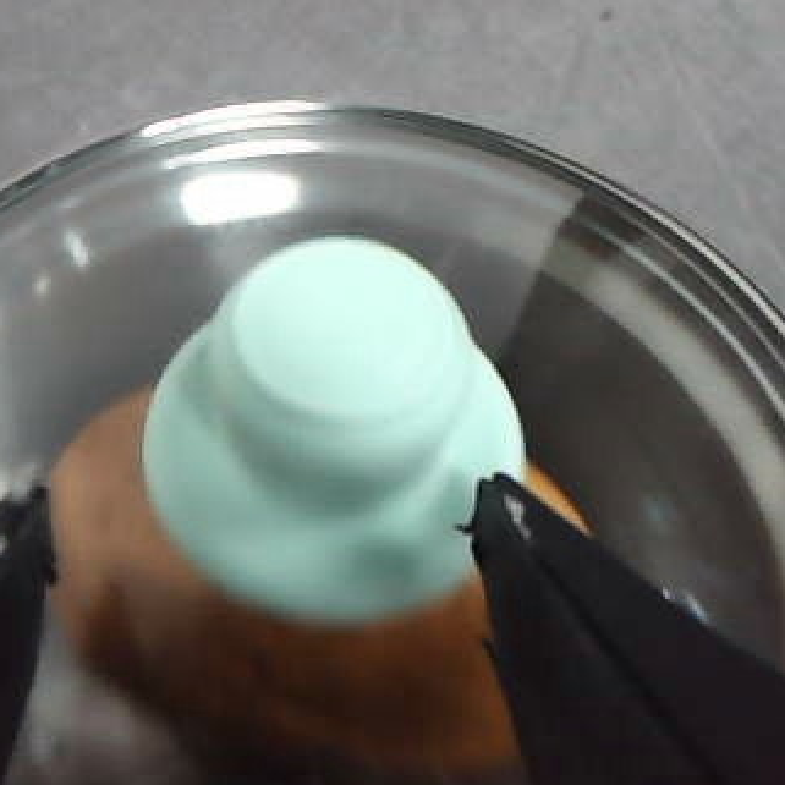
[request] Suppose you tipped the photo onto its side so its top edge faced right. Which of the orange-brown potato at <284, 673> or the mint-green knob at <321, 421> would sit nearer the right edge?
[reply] the mint-green knob
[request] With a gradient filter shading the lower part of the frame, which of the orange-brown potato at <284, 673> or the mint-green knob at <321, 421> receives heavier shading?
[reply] the orange-brown potato
